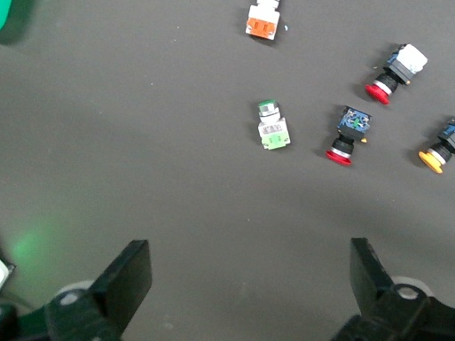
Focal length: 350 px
Could you tell me how far to the left or right the green button at (272, 127) is from the fingers (millimetres)? Count right as positive. Answer: 9
How far should the end effector advance along its axis to be level with the green button at (272, 127) (millimetres)? Answer: 302
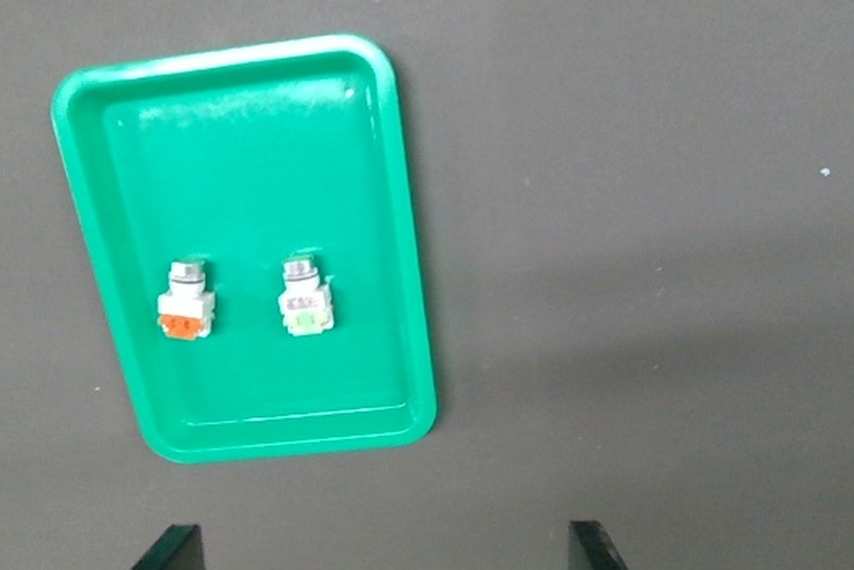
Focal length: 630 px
Could you tell me how far to the left or right the pale green capped button at (306, 303) is from the fingers (millimetres)? Use signs: + is right. Answer: -89
How far should the end effector advance along its axis to be level with the pale green capped button at (306, 303) (millimetres)? Answer: 350
